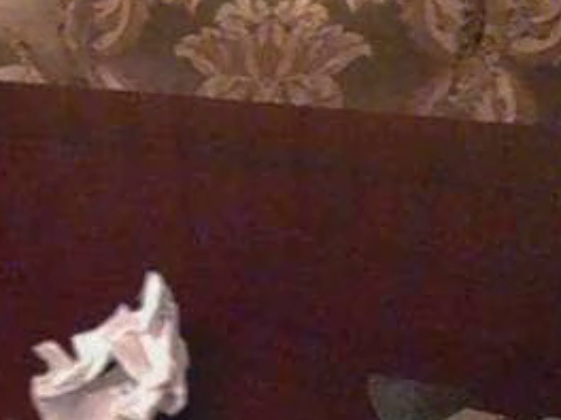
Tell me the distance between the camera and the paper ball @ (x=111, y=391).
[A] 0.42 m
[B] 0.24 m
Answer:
B
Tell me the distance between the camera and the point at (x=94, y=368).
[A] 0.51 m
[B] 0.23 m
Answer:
B
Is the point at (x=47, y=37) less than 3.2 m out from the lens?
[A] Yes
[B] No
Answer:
A
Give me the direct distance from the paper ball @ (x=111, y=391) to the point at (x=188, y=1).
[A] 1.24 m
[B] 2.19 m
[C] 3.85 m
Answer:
A
